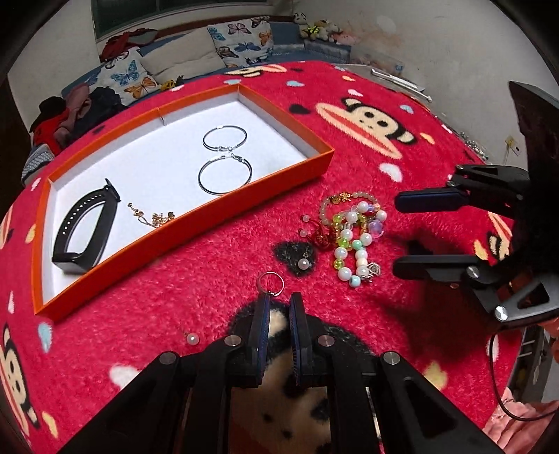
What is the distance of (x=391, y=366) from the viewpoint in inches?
2.37

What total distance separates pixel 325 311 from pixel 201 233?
0.11 metres

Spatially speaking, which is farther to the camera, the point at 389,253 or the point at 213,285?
the point at 389,253

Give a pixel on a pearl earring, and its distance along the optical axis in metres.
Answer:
(305, 264), 0.151 metres

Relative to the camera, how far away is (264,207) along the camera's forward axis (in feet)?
0.58

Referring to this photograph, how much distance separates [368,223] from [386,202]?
0.04 metres

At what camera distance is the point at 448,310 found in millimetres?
139

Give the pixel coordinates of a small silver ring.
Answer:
[271,281]

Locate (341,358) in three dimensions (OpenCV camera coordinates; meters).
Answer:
(0.022, 0.042, 0.069)

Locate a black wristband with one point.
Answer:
(86,227)

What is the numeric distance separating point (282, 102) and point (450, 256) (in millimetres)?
294

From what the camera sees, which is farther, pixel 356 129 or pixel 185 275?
pixel 356 129

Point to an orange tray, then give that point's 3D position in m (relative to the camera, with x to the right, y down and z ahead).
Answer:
(196,224), at (-0.058, -0.013, 0.142)

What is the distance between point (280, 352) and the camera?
0.12m

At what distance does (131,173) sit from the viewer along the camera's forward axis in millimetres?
181

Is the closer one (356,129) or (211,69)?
(356,129)

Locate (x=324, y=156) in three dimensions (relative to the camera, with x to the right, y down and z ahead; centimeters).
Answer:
(3.7, -7.3, 16.8)

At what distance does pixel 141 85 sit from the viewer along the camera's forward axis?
3.007 feet

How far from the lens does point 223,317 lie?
13.0 centimetres

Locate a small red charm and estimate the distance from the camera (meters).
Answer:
(323, 238), 0.165 meters

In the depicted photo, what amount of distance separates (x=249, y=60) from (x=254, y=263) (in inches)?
74.20

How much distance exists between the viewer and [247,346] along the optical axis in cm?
7.7

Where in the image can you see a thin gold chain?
[156,220]
